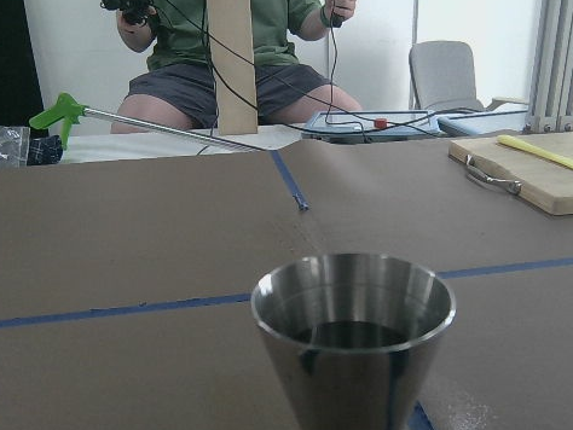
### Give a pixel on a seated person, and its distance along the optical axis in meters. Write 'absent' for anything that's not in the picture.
x=275, y=29, 1.721 m

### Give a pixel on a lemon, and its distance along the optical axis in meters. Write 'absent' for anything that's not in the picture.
absent

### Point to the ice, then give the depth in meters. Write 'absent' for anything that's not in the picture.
absent

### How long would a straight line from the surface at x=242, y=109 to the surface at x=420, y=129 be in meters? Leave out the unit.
0.410

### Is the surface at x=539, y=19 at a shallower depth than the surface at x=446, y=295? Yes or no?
No

